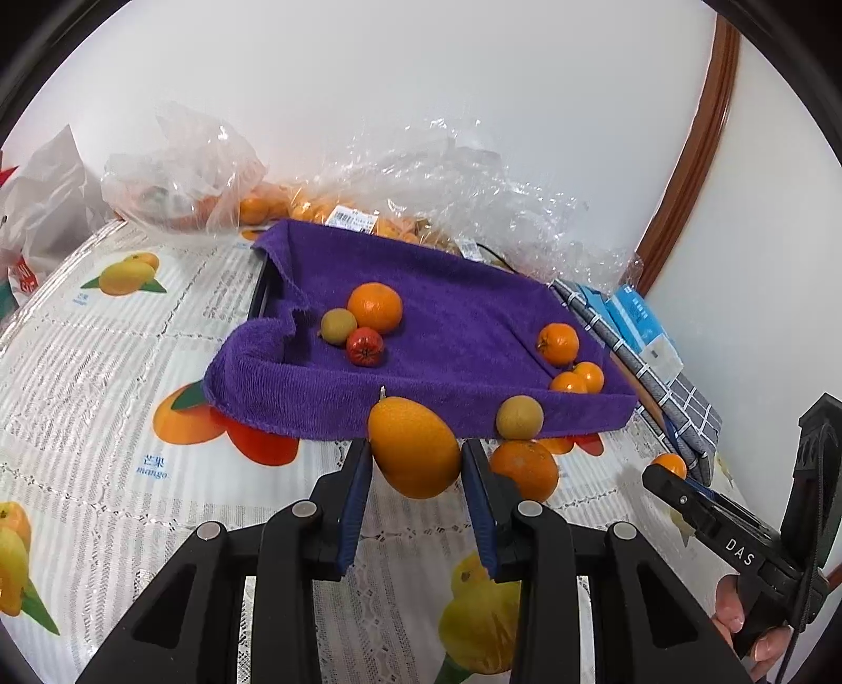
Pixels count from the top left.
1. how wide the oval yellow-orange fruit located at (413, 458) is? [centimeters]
Something like 3.0 cm.
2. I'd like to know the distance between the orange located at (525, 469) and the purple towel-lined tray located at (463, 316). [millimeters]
Roughly 185 mm in a straight line.
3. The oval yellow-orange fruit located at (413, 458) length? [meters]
0.043 m, roughly.
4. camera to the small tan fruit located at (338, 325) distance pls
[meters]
Depth: 0.202 m.
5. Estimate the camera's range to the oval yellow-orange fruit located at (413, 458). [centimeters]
That's 11.1 cm.
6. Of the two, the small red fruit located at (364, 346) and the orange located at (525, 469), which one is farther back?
Looks like the small red fruit.
